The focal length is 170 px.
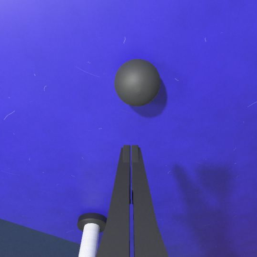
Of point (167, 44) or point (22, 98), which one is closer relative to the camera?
point (167, 44)

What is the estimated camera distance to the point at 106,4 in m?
0.23

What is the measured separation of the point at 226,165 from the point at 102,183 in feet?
0.98

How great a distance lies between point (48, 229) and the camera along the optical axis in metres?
0.57

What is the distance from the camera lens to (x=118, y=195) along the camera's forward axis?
3.39 inches

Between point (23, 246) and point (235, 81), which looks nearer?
point (235, 81)

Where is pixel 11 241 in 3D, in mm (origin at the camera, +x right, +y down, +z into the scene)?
(-1316, 1263, 1960)

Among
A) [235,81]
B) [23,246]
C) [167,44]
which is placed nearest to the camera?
[167,44]

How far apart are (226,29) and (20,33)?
28.9 centimetres

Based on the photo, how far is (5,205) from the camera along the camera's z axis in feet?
1.59

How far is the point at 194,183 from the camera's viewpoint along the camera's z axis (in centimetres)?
44.2

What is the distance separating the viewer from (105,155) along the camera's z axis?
38.1cm

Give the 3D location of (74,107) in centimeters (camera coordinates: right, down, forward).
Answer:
(-9.6, -3.8, 31.1)

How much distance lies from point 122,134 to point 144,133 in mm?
46

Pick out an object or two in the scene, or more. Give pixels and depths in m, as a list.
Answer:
- ball (137, 82): 0.220 m

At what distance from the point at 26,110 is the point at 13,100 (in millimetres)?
26

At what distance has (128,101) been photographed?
0.784 ft

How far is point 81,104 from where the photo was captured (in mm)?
308
